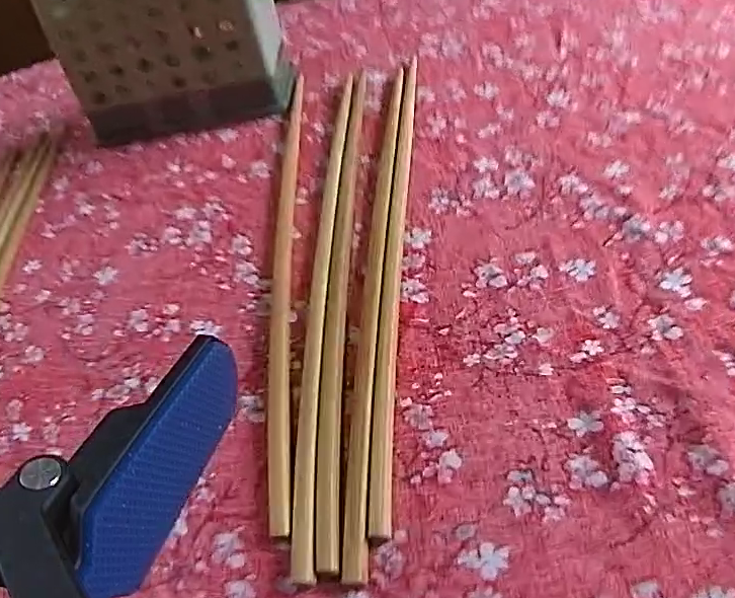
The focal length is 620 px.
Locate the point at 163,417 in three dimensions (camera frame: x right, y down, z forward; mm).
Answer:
(-33, 20, 97)

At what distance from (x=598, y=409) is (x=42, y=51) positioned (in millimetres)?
1660

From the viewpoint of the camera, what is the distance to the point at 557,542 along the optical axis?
16.4 cm

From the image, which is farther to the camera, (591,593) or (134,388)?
(134,388)

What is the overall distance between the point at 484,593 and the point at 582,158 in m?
0.19

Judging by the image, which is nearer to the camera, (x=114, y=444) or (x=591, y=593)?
(x=114, y=444)

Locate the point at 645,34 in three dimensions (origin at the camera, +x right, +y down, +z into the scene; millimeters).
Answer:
(163, -154, 320)

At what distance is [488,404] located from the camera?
0.20m

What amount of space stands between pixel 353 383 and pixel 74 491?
0.452 ft

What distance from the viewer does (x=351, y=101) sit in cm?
31.4

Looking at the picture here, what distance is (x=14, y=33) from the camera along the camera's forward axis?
4.413ft

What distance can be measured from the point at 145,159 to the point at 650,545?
0.30m

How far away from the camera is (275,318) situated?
9.10 inches

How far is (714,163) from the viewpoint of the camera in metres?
0.24

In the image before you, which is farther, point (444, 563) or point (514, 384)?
point (514, 384)

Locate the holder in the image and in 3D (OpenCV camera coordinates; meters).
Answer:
(154, 18), at (-0.116, -0.135, 0.287)

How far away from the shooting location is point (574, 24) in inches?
13.36

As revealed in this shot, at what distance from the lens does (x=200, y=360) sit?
11.3cm
